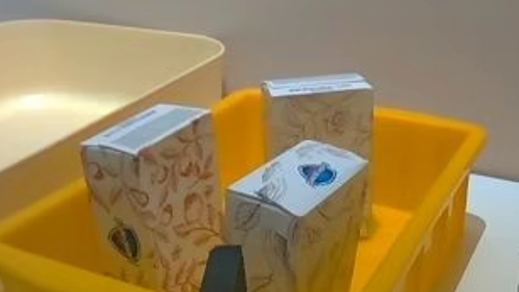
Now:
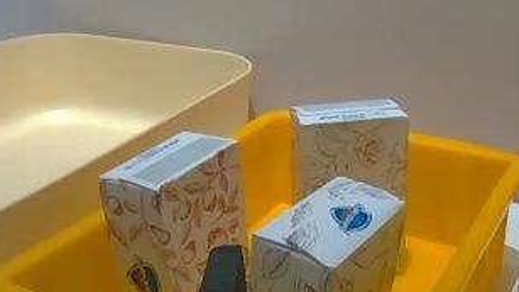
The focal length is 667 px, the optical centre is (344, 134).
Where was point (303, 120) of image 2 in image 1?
[274, 92]
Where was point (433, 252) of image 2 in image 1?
[396, 217]
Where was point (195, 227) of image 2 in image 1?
[172, 190]
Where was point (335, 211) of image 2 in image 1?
[303, 168]
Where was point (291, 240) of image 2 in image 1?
[261, 193]
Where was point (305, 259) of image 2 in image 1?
[274, 209]
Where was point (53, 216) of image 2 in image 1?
[35, 186]
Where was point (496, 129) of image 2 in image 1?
[459, 104]
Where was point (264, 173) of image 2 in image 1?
[238, 147]
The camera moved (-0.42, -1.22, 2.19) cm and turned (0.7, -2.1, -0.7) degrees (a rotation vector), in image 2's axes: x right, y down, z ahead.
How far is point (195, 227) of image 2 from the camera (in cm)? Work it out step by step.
In image 1: (172, 190)
Lens distortion: small
Without the rotation = (172, 190) rotated by (-0.7, 2.1, 0.7) degrees = (197, 196)
Shift in y = 196 − 227 = -31 px
Pixels from centre = 196 − 134 = 62 px
Depth = (focal length × move down − pixels from centre × move ahead) / shift = (667 × (-1.22) − 62 × 2.19) / (-31) = (-813.74 − 135.78) / (-31) = -949.52 / (-31) = 30.6 cm
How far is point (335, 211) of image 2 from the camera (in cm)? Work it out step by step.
In image 1: (303, 168)
Lens distortion: small
Without the rotation = (303, 168) rotated by (-0.7, 2.1, 0.7) degrees = (327, 176)
Shift in y = 176 − 211 = -35 px
Pixels from centre = 176 − 134 = 42 px
Depth = (focal length × move down − pixels from centre × move ahead) / shift = (667 × (-1.22) − 42 × 2.19) / (-35) = (-813.74 − 91.98) / (-35) = -905.72 / (-35) = 25.9 cm
